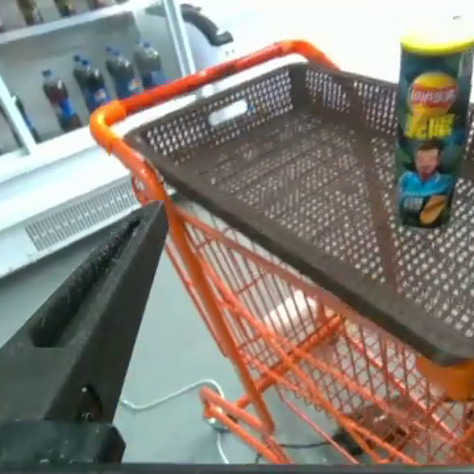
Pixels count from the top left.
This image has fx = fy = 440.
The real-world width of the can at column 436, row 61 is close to 6.9 cm.
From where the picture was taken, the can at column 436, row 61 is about 38.3 cm away.
